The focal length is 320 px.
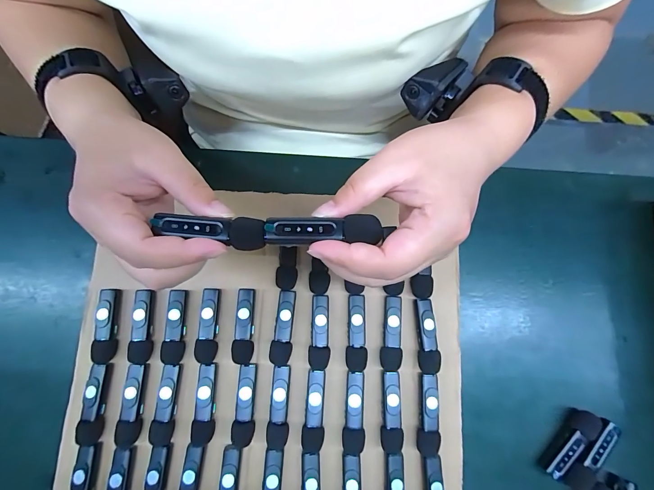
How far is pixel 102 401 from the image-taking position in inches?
10.95

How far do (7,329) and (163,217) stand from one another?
0.257m

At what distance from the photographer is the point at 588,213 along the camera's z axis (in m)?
0.324

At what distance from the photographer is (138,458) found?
0.275m

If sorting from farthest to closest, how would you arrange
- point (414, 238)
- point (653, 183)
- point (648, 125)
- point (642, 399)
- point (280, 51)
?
1. point (648, 125)
2. point (653, 183)
3. point (642, 399)
4. point (280, 51)
5. point (414, 238)

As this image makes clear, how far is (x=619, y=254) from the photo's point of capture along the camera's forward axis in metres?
0.317

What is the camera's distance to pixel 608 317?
310mm

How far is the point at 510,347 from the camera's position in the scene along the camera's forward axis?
30.2cm

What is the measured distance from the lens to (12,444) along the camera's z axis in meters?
0.281

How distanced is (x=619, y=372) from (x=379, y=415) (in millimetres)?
233

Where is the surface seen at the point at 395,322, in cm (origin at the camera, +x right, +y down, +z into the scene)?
(6.2, 6.9, 28.6)

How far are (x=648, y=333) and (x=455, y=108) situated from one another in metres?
0.286

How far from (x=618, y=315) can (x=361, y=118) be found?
1.037ft

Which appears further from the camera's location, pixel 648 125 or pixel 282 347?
pixel 648 125

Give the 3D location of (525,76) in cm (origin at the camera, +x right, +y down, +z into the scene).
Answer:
(14.3, -12.1, 22.9)

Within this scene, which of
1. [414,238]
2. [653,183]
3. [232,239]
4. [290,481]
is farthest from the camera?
[653,183]

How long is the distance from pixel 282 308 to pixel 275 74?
0.189m

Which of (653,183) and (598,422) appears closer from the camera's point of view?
(598,422)

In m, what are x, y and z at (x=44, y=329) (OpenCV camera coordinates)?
(-0.265, 0.080, 0.300)

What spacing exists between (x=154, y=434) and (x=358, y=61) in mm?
334

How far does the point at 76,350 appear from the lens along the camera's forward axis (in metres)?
0.293

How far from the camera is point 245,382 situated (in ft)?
0.907

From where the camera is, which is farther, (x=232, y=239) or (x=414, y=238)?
(x=232, y=239)
